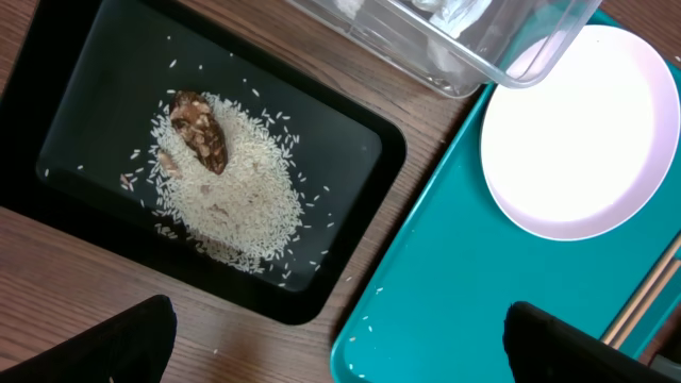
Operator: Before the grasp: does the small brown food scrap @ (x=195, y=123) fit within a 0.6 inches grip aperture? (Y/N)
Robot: N
